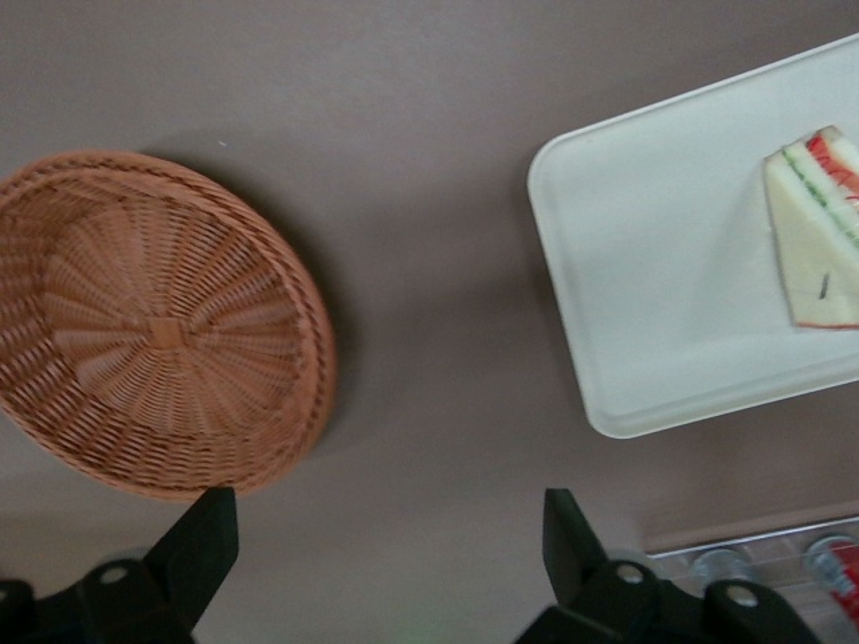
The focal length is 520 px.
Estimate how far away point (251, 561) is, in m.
0.552
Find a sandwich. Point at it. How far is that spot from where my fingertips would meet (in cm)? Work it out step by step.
Where the fingertips would meet: pixel (394, 495), depth ≈ 16.3 cm
Sandwich: pixel (822, 228), depth ≈ 35.3 cm
Ahead = object depth - fingertip depth = 35.3 - 16.3 = 19.0 cm
Right of the fingertips ≈ 27.8 cm
Down from the fingertips ≈ -12.1 cm
Straight-line distance = √(ahead² + right² + down²) = √(19.0² + 27.8² + (-12.1)²) = 35.8 cm
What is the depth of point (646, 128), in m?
0.369
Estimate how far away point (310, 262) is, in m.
0.418
